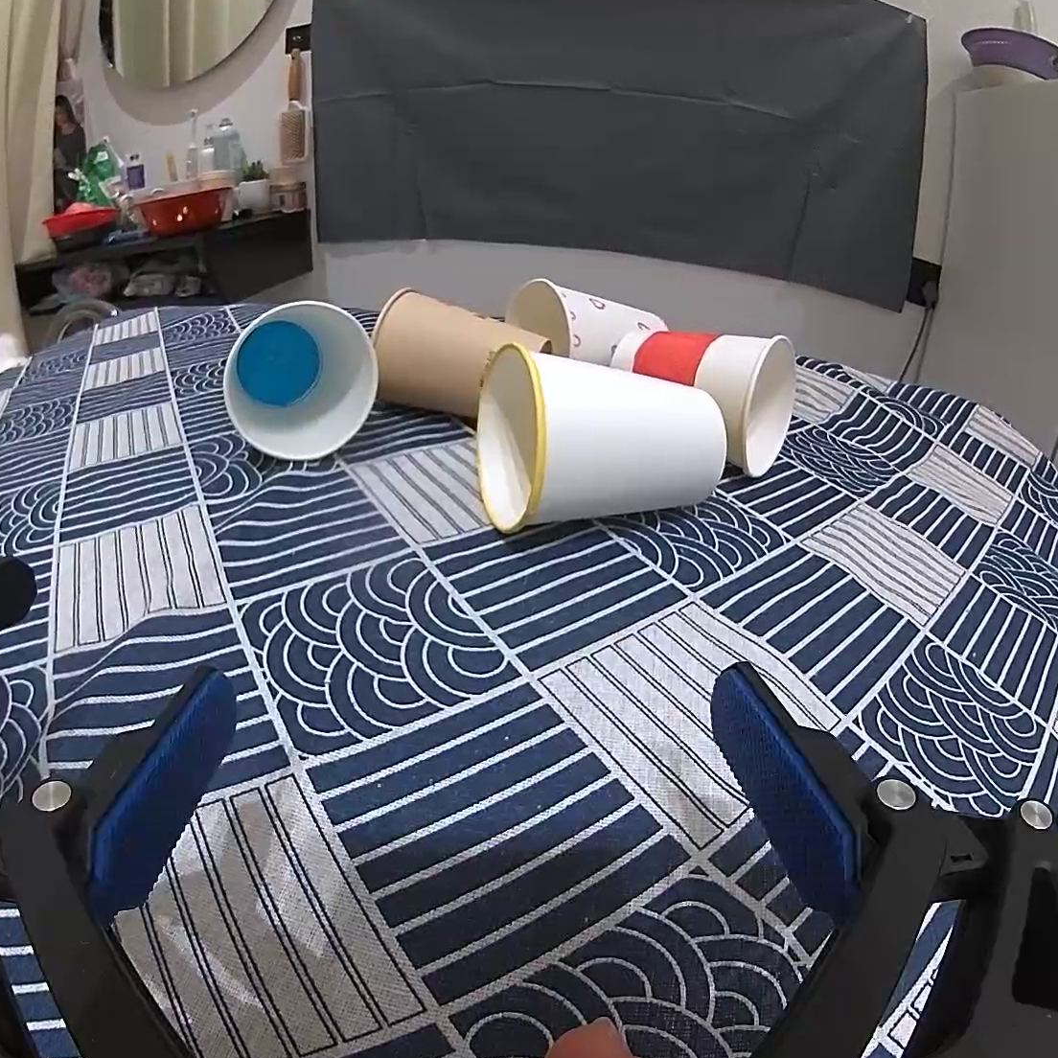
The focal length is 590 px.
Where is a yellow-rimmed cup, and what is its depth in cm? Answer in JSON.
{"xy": [603, 444], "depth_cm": 20.7}
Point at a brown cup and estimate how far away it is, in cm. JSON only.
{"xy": [440, 353], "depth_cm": 29.8}
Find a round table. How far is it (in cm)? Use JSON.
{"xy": [948, 635], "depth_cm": 17.9}
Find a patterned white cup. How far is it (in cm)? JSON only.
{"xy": [579, 314], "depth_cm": 31.0}
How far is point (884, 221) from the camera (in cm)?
76.8
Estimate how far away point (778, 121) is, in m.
0.745
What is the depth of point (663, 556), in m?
0.228
